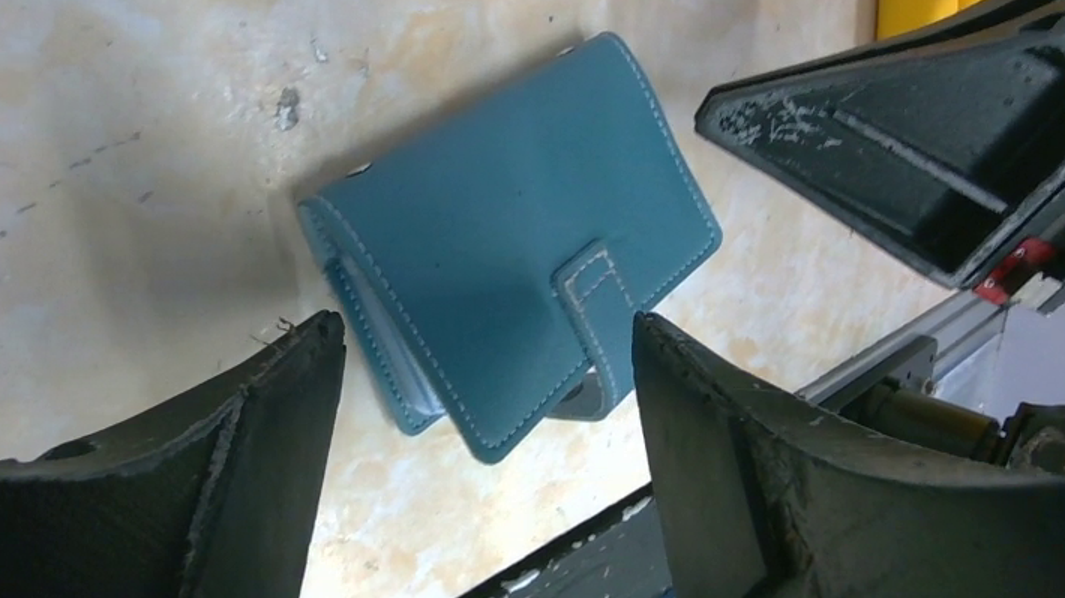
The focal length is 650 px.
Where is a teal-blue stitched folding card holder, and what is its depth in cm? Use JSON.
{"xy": [515, 275], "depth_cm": 15.9}
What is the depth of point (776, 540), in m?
0.07
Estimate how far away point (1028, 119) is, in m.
0.16
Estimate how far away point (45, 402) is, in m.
0.13
